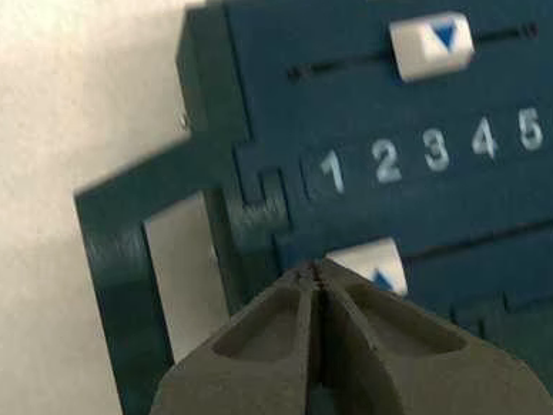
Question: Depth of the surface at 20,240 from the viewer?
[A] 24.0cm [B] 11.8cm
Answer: A

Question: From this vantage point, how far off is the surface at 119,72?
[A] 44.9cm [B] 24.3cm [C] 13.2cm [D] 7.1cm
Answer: B

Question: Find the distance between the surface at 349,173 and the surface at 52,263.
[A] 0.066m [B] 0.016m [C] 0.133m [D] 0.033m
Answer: C

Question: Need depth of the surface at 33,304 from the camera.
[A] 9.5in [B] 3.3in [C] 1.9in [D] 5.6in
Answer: A

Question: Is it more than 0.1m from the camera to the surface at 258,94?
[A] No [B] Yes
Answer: B

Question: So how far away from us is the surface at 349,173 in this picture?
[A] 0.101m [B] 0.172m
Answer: B

